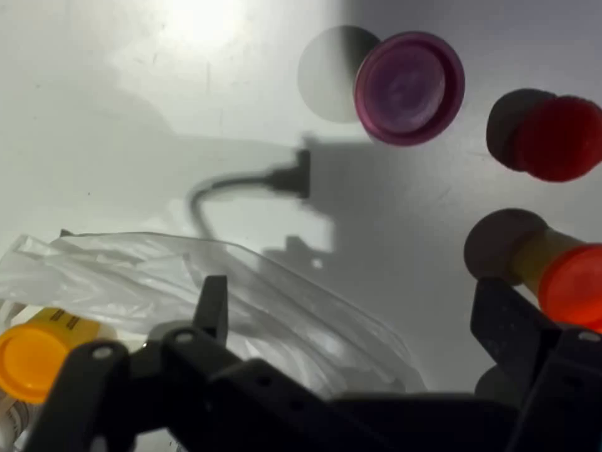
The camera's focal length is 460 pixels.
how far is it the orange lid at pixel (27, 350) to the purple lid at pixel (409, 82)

25.6 centimeters.

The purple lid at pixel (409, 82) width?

4.9 centimeters.

